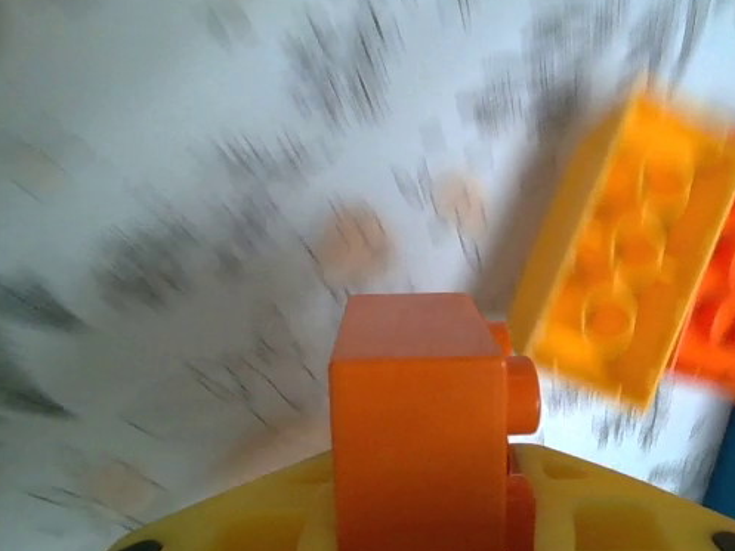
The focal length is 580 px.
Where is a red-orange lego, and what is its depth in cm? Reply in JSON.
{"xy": [429, 393], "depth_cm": 6.2}
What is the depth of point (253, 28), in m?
0.124
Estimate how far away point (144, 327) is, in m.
0.123
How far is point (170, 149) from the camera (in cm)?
12.2
